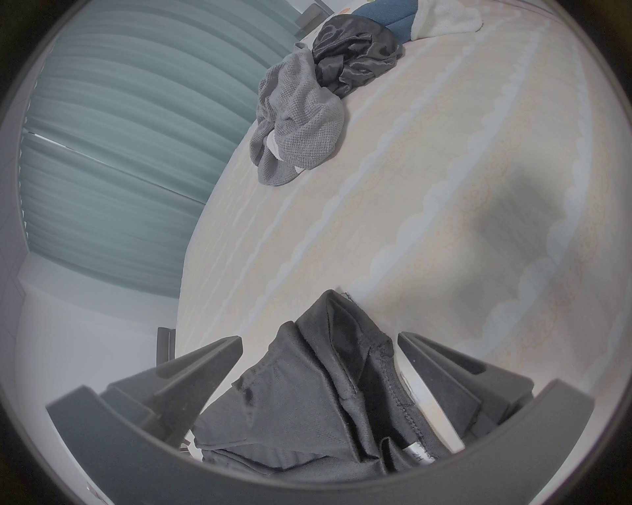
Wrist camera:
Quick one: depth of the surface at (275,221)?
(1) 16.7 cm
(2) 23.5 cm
2
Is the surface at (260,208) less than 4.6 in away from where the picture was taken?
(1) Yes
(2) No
2
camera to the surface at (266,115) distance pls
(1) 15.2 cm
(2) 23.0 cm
2
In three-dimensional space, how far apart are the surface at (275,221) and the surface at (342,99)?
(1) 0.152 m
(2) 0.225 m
2
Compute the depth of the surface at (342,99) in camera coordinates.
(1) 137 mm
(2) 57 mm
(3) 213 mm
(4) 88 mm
3
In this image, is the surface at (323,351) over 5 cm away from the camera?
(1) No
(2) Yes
2
